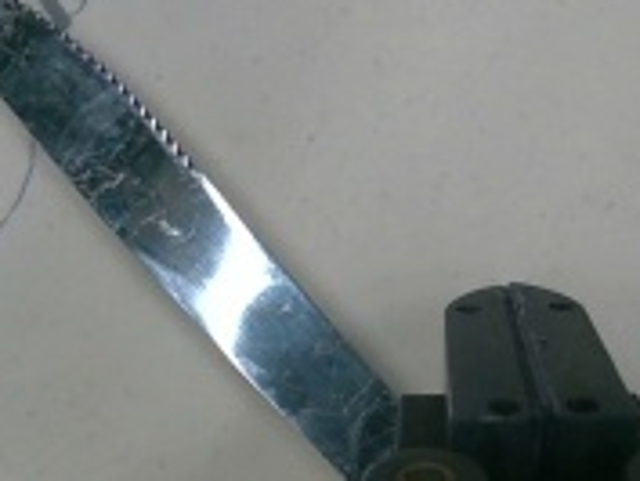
The image puts pixel x=124, y=265 at a depth of 0.13 meters.
The image puts pixel x=34, y=388 at a depth of 0.12 meters.
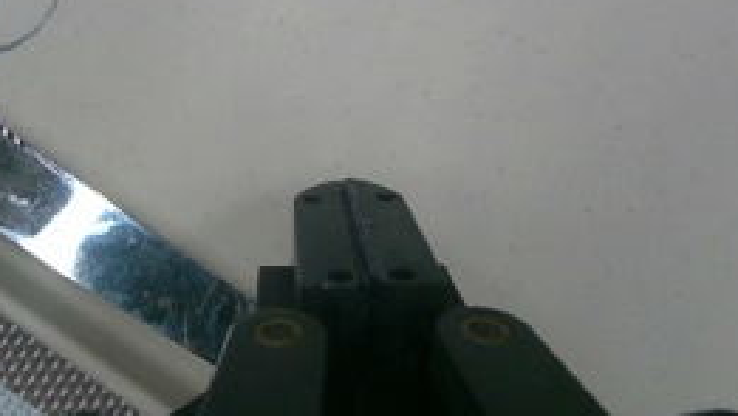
The image puts pixel x=303, y=233 at a depth of 0.09 meters.
The image puts pixel x=72, y=324 at a depth of 0.11 meters.
